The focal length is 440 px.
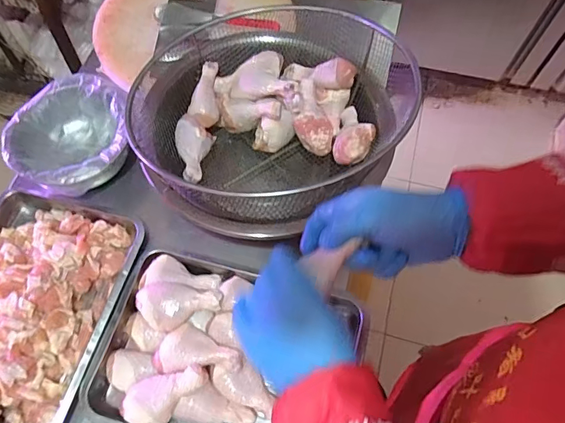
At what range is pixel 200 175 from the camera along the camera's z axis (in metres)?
0.67

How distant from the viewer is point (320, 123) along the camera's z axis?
0.67 m

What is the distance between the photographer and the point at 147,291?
0.59m

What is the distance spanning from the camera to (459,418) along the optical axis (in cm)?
35.7

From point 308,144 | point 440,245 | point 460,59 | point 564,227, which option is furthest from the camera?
point 460,59

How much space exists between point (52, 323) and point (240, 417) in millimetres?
285

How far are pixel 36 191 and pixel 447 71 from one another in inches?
64.40

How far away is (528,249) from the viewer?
37.4 centimetres

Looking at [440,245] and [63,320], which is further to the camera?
[63,320]

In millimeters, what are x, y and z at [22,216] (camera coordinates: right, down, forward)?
(-437, 9, 703)

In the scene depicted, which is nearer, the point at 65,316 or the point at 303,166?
the point at 65,316

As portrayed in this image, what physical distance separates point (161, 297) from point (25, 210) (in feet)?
1.02

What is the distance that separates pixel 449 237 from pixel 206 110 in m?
0.43

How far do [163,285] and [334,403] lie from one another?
33.3 centimetres

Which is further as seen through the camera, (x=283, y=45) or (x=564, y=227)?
(x=283, y=45)

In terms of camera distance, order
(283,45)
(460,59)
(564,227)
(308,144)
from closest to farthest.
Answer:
(564,227) → (308,144) → (283,45) → (460,59)

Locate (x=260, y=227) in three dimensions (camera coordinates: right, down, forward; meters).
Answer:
(-0.031, 0.022, 0.586)

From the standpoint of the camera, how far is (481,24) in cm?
164.7

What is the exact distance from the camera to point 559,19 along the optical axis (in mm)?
1599

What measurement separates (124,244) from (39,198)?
0.17 m

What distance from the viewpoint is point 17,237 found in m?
0.66

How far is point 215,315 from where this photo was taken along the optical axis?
60.2 centimetres

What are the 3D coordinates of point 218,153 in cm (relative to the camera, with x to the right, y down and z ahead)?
(-11.9, -10.5, 80.4)
